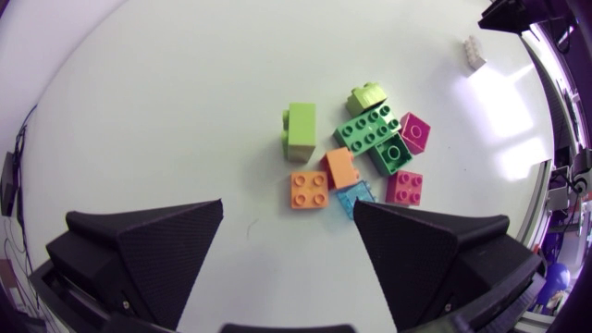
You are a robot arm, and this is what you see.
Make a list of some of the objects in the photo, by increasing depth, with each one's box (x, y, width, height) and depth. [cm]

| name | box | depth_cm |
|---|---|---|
| light green toy brick | [281, 103, 35, 59] | 14.0 |
| translucent blue toy brick | [337, 180, 39, 39] | 16.5 |
| orange toy brick | [322, 147, 37, 43] | 16.7 |
| pink toy brick | [386, 170, 37, 35] | 17.3 |
| orange toy brick | [290, 171, 38, 38] | 17.4 |
| light green toy brick | [368, 133, 45, 44] | 17.7 |
| light green toy brick | [346, 82, 41, 35] | 18.1 |
| light green toy brick | [333, 105, 68, 51] | 18.8 |
| pink toy brick | [400, 113, 31, 41] | 18.8 |

